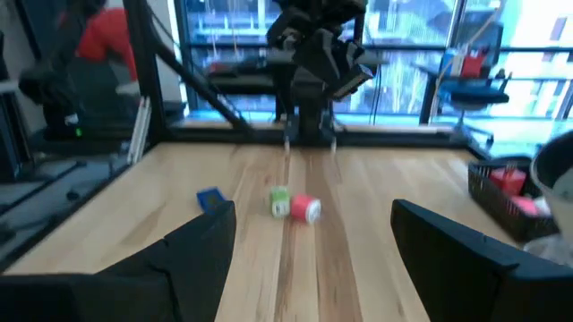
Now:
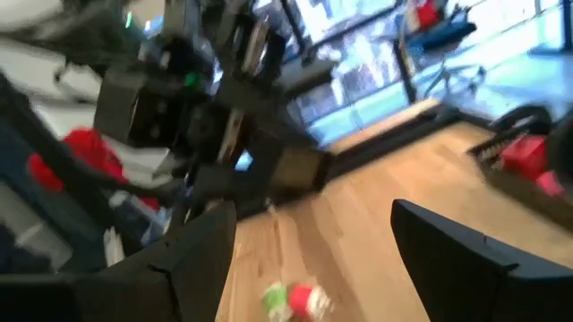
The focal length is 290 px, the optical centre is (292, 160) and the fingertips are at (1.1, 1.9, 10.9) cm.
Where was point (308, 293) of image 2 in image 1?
[310, 200]
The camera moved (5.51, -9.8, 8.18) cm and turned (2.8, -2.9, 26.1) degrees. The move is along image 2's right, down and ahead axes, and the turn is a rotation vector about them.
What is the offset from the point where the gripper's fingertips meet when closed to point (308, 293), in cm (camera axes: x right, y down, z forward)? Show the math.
In image 1: (310, 200)
Lens distortion: small
Corrected for the turn = (310, 200) rotated by (-2.8, 2.9, -26.1) degrees = (344, 199)
Shift in y = 199 - 293 = -94 px
Pixels from centre = 199 - 160 = 39 px
Depth = (focal length · move down - pixels from centre · move ahead) / shift = (290 · (-9.8) - 39 · 8.18) / (-94) = (-2842 - 319.02) / (-94) = -3161.02 / (-94) = 33.6 cm
Right of the camera = (x - centre x) · depth / focal length = (308 - 292) · 33.6 / 290 = 1.9 cm
Down from the camera = (y - centre y) · depth / focal length = (293 - 160) · 33.6 / 290 = 15.4 cm
From the fingertips = (right, down, depth) - fingertips = (1.9, 15.4, 33.6) - (1.1, 1.9, 10.9) = (0.8, 13.5, 22.7) cm
Between the fingers? no
